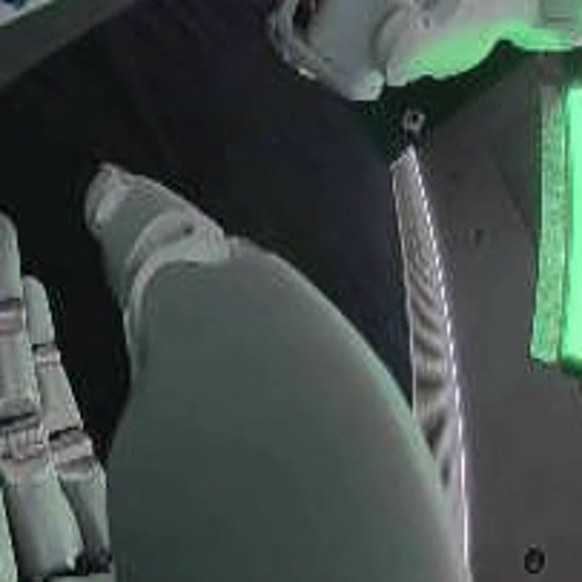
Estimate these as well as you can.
Along the camera's viewing axis, the point at 425,227 is 2.27 meters out.
For the point at 428,265 versus the point at 437,397, closer to the camera is the point at 437,397.
Looking through the camera, the point at 491,293 is about 1.78 meters away.
The distance between the camera and the point at 480,308 comes out to 1.79 meters.
